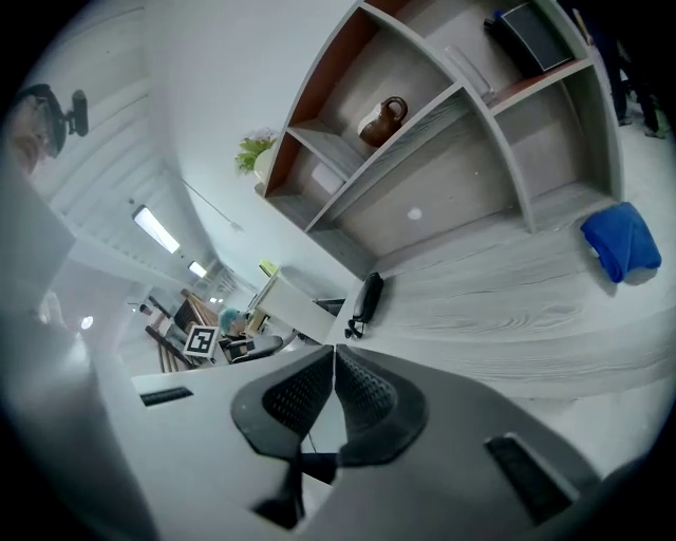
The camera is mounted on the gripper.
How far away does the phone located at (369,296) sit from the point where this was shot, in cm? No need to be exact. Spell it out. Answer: fifty-two centimetres
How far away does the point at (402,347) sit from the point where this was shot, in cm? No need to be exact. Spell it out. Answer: thirty-five centimetres
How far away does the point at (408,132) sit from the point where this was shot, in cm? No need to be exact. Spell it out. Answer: twenty-four centimetres
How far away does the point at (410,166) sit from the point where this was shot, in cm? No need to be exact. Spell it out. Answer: thirty-eight centimetres
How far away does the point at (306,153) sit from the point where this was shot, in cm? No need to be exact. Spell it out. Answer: forty-eight centimetres
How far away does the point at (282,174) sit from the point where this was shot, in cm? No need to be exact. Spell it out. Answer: fifty-three centimetres
